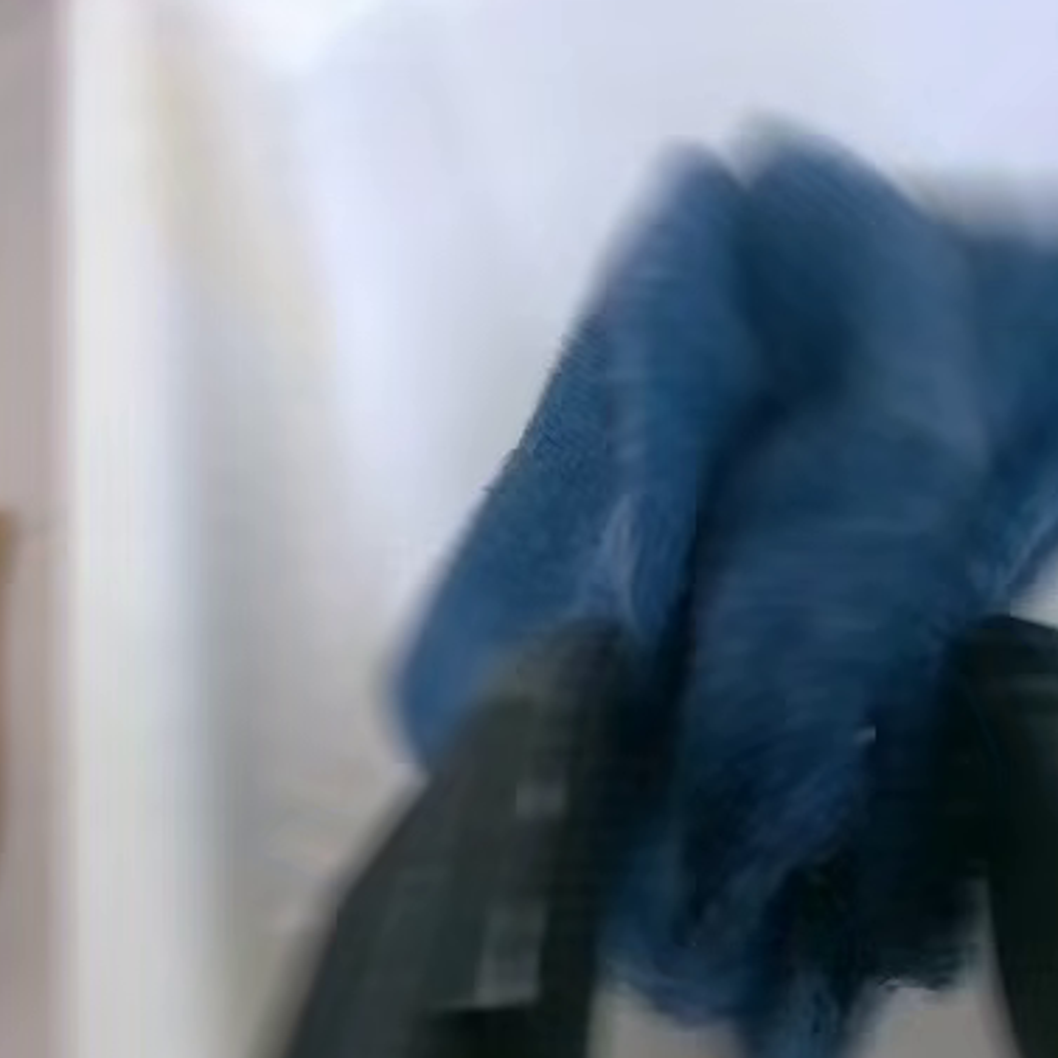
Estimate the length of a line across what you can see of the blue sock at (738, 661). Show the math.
Real size ≈ 7.7 cm
Edge pixels: (620, 973), (915, 196)
Size in pixels = sqrt((915 - 620)^2 + (973 - 196)^2) = 831 px
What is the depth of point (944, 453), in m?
0.087
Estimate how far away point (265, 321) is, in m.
0.203
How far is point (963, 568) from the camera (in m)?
0.085
